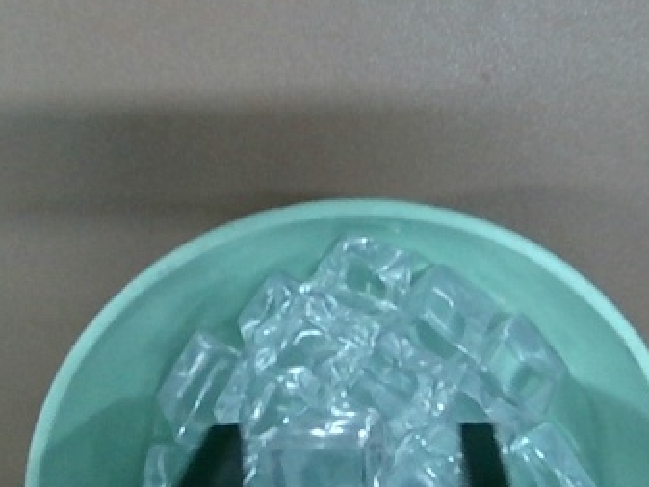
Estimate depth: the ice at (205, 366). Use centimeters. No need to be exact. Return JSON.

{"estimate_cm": 17}

